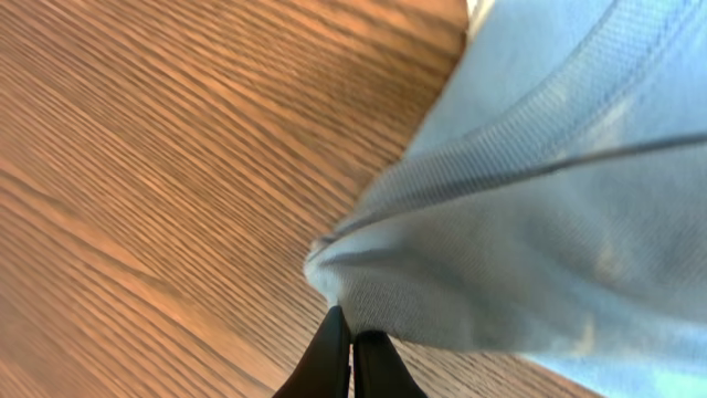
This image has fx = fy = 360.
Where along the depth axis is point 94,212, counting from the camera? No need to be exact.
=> It's roughly 0.17m from the lens.
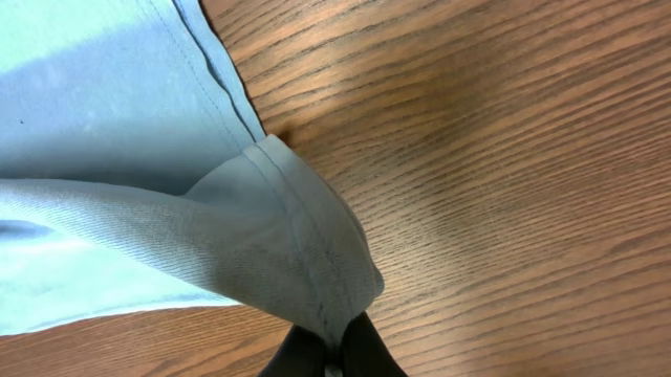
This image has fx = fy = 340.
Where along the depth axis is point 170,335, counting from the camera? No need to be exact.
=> It's roughly 0.25m from the lens.
